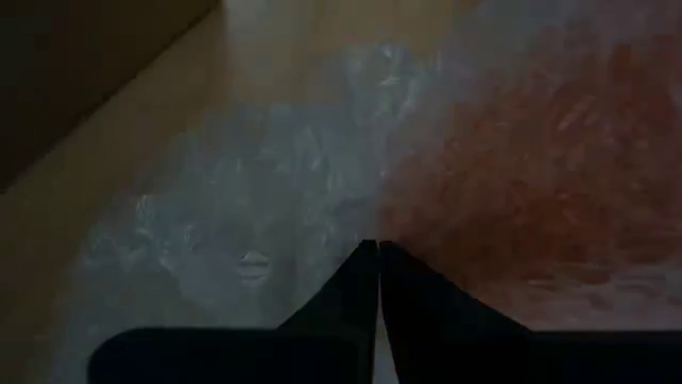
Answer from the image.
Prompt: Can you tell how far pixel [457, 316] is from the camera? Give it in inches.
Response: 2.4 inches

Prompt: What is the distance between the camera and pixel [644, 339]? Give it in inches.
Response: 1.3 inches

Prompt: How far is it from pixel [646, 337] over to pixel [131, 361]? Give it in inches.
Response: 2.0 inches

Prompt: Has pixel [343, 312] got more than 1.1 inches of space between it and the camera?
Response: yes

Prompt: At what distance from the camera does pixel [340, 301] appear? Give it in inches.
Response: 2.6 inches

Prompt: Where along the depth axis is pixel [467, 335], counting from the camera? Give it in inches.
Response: 2.1 inches

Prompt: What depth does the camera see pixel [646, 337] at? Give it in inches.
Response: 1.3 inches

